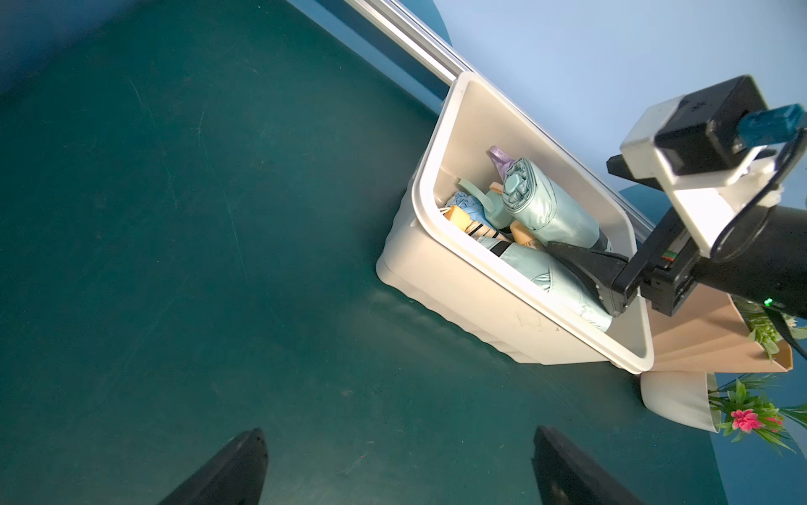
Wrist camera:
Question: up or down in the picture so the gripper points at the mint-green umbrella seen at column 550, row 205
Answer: up

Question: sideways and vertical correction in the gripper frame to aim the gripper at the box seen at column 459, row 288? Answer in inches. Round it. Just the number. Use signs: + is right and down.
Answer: [2, 2]

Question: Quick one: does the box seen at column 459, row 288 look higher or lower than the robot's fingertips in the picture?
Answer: Higher

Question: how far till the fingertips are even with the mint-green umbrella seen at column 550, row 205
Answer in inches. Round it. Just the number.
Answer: 7

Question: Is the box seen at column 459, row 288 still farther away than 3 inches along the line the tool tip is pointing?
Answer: Yes

